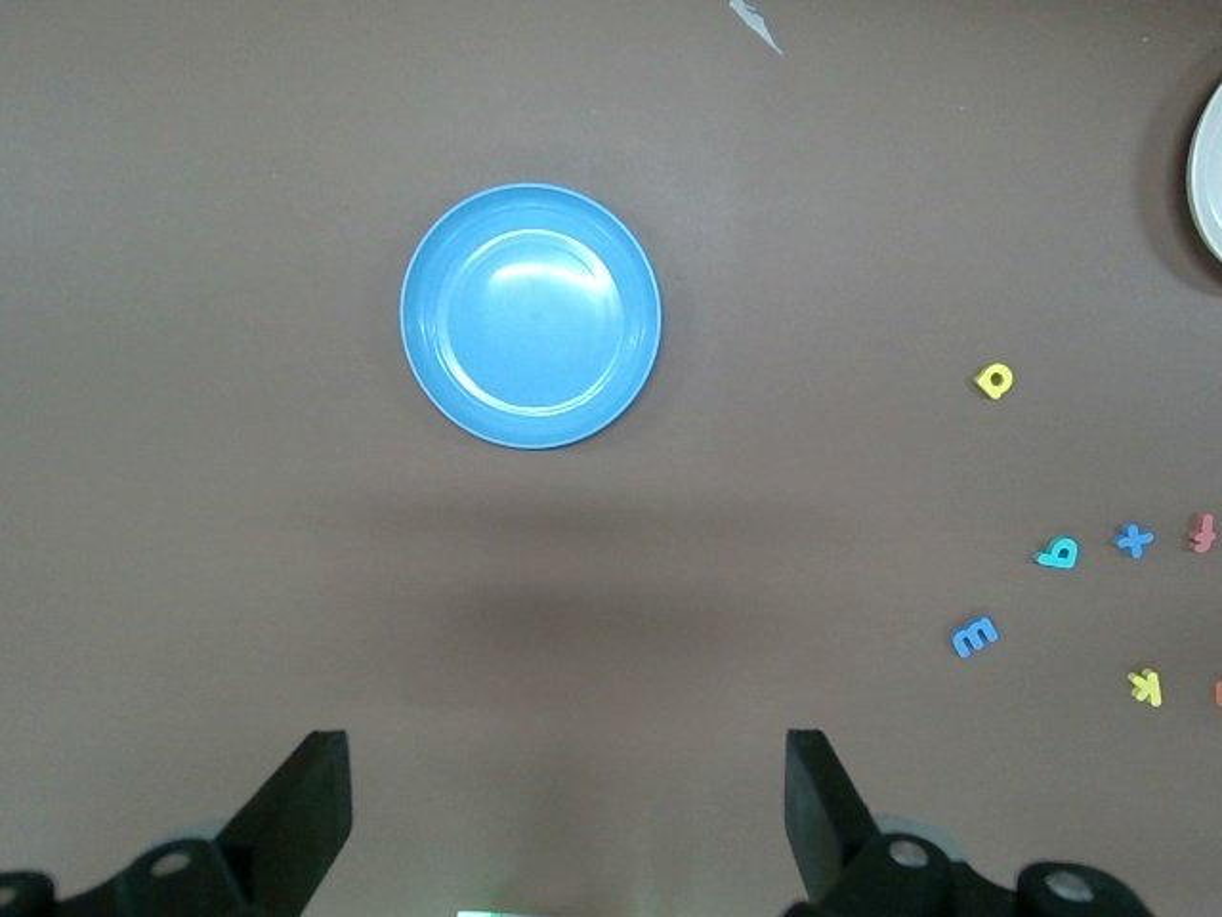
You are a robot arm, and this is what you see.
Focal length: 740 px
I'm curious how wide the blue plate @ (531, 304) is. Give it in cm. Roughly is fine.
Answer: Around 19 cm, I'd say.
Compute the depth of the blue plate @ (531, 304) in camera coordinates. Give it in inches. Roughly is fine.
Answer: That's 23 in.
